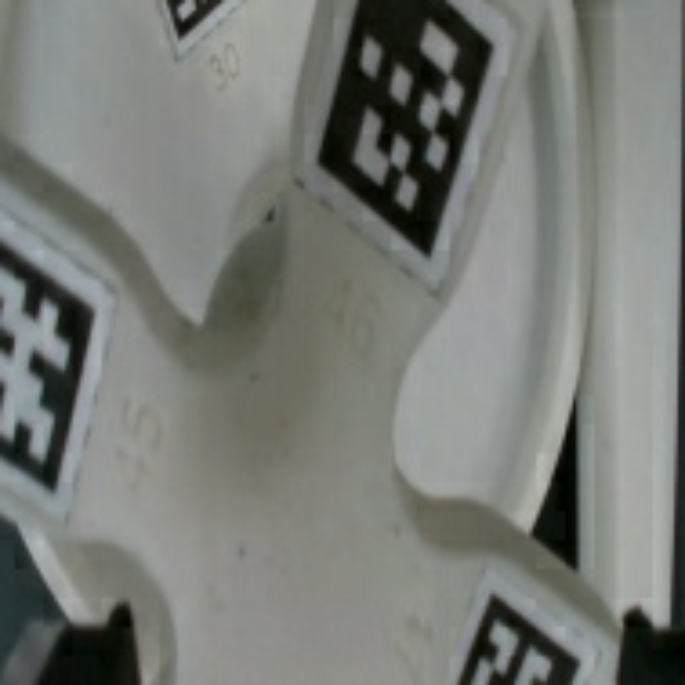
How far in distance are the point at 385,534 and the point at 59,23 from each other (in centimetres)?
14.4

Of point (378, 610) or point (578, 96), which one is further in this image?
point (578, 96)

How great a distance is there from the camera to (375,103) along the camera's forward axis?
0.279 feet

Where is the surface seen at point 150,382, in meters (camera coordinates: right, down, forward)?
(-0.030, 0.004, 0.089)

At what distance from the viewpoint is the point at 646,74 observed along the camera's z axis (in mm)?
173

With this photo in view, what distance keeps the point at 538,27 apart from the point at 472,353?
12.9 centimetres

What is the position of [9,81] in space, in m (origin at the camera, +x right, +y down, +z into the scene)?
(-0.102, -0.045, 0.176)

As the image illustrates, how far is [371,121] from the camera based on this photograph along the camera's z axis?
3.37 inches

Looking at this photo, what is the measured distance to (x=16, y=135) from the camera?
181 millimetres

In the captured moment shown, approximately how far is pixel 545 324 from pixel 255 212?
0.340 feet

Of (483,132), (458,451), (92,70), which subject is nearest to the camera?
(483,132)

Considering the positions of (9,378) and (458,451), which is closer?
(9,378)

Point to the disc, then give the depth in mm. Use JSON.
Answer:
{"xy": [527, 143], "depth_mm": 195}

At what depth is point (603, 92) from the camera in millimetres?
179

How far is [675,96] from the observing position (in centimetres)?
17.3

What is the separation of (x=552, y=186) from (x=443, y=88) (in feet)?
0.401

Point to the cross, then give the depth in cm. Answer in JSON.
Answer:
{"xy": [273, 414], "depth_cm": 9.2}

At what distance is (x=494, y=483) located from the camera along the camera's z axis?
217 millimetres

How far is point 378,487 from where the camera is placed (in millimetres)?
95
